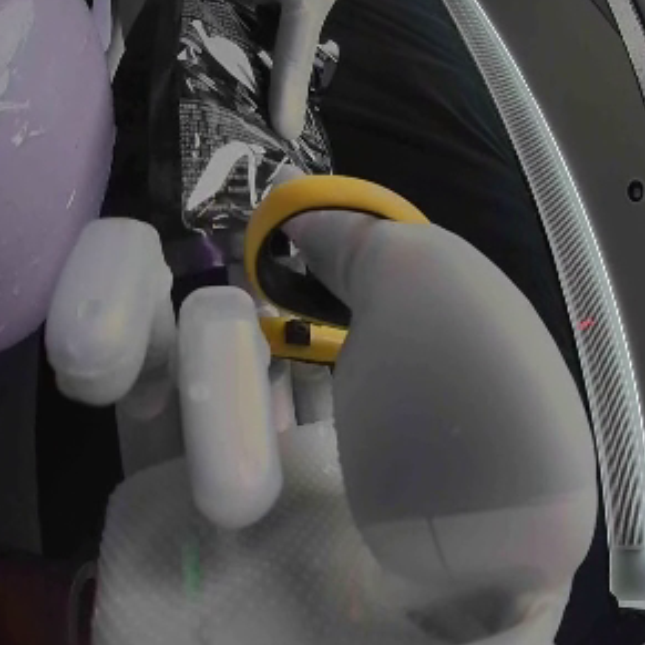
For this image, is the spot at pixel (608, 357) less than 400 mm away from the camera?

No

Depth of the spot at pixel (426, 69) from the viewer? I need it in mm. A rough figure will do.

Around 1197 mm

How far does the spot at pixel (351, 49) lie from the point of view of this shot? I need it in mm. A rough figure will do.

Around 1029 mm

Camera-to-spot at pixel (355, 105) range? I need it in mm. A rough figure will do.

Around 954 mm

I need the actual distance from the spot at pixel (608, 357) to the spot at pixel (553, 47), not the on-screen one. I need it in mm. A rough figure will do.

Around 1257 mm

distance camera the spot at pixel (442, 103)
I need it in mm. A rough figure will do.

Around 1161 mm

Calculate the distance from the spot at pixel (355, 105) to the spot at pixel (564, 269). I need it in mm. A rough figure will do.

Around 1120 mm

